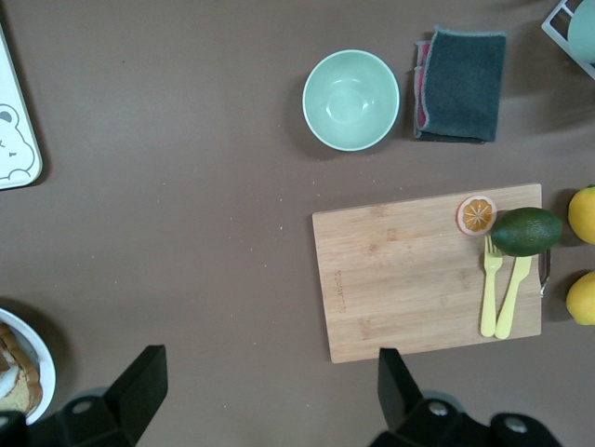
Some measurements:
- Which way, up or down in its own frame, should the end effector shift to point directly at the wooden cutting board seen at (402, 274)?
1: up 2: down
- 2
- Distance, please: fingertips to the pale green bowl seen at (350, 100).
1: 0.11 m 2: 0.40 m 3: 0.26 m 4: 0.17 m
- 2
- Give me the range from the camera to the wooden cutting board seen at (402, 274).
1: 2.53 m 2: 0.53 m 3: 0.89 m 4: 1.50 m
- 2
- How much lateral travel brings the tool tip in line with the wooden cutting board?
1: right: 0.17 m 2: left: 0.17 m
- 1
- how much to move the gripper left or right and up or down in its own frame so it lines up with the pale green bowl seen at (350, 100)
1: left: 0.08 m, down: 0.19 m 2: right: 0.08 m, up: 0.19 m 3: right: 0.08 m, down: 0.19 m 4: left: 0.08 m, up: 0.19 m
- 2
